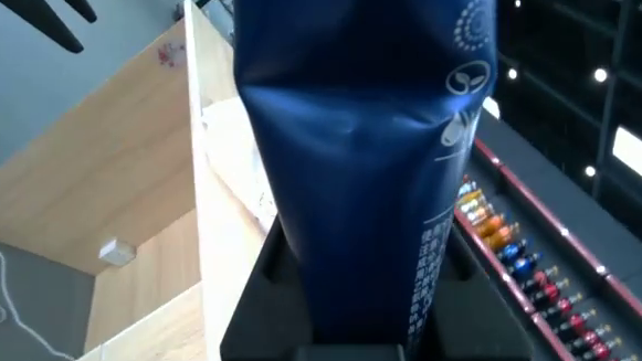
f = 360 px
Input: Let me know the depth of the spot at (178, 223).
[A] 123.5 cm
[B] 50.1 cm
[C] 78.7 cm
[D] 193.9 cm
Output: A
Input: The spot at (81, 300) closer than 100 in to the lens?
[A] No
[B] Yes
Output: B
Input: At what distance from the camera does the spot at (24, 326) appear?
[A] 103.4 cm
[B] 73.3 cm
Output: A
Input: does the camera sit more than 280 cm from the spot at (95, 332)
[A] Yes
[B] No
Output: B
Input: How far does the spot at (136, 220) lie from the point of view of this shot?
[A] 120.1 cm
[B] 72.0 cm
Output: A
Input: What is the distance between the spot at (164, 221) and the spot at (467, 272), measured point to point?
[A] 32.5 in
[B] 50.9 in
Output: B
